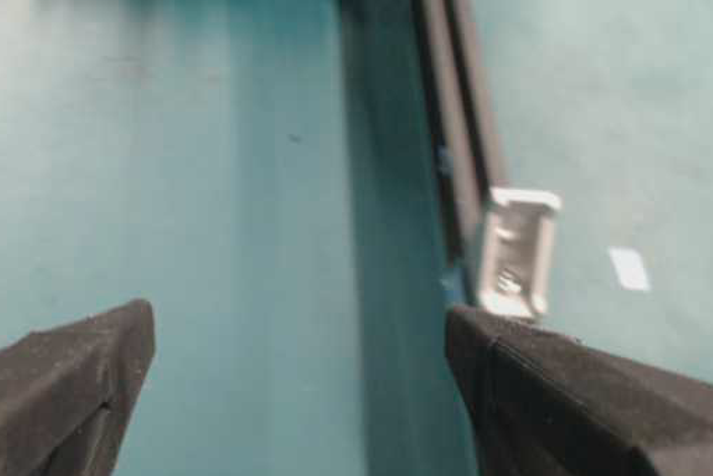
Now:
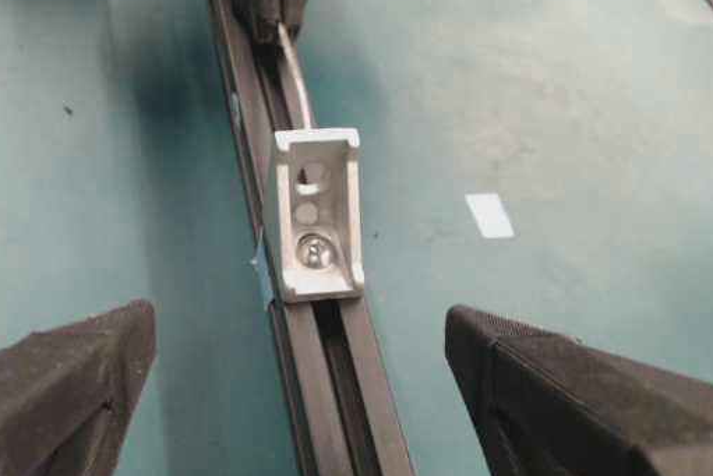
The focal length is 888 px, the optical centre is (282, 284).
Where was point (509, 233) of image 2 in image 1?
[644, 286]
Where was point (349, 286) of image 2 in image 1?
[529, 312]
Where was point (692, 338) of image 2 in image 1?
out of view
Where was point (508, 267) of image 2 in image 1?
[641, 313]
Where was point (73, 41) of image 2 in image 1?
[298, 80]
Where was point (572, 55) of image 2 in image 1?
[711, 139]
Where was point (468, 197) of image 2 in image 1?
[613, 251]
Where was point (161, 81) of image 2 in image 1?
[368, 122]
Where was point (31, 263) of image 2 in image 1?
[266, 259]
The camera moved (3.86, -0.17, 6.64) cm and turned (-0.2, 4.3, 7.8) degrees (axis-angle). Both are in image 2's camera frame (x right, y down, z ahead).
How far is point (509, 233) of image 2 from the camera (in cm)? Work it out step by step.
In image 1: (644, 286)
Lens distortion: small
Corrected for the turn = (644, 286) rotated by (0.2, -4.3, -7.8) degrees = (566, 240)
Parallax in x = 566 - 509 = 57 px
Pixels from centre = 566 - 282 = 284 px
Depth = (focal length × move right - pixels from centre × move ahead) / parallax = (888 × 3.86 - 284 × 6.64) / 57 = (3427.68 - 1885.76) / 57 = 1541.92 / 57 = 27.1 cm
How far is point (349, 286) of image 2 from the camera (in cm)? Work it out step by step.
In image 1: (529, 312)
Lens distortion: small
Corrected for the turn = (529, 312) rotated by (0.2, -4.3, -7.8) degrees = (460, 280)
Parallax in x = 460 - 349 = 111 px
Pixels from centre = 460 - 282 = 178 px
Depth = (focal length × move right - pixels from centre × move ahead) / parallax = (888 × 3.86 - 178 × 6.64) / 111 = (3427.68 - 1181.92) / 111 = 2245.76 / 111 = 20.2 cm
